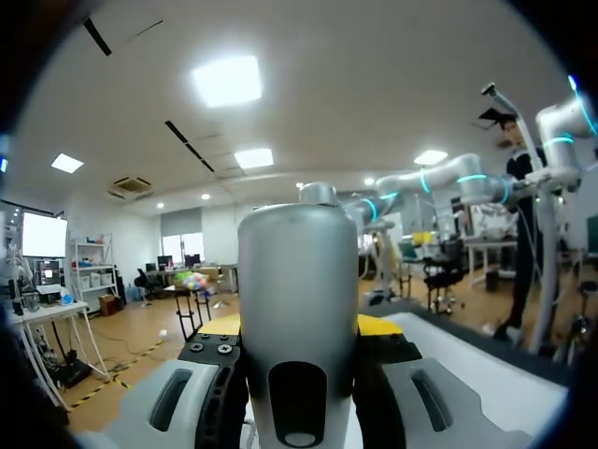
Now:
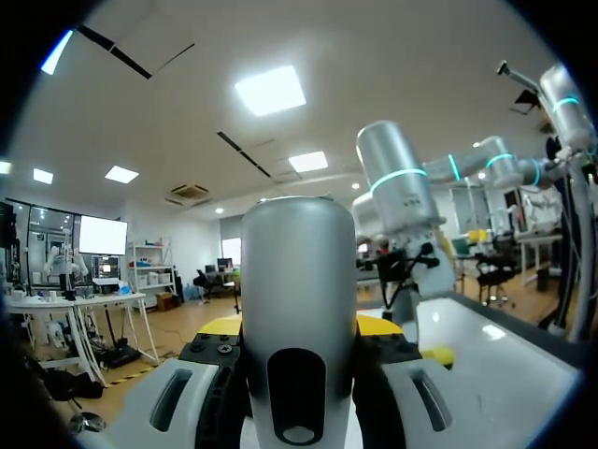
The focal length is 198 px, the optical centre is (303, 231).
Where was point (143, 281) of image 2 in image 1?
[85, 282]
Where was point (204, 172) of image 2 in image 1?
[147, 164]
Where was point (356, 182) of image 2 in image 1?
[300, 182]
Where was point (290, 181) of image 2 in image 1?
[233, 177]
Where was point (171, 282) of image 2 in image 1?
[113, 284]
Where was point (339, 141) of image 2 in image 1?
[291, 140]
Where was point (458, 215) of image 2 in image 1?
[402, 217]
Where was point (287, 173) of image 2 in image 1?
[231, 169]
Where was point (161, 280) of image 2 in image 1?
[102, 281]
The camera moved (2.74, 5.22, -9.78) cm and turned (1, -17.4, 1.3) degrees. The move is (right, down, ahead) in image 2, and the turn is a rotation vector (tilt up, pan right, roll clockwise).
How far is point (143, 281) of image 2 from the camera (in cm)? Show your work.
Same point in image 1: (85, 282)
Lens distortion: too large to triangulate
Estimated depth ≈ 308.9 cm
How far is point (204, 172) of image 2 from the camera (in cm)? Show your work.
Same point in image 1: (147, 164)
Lens distortion: too large to triangulate
Estimated depth ≈ 311.9 cm
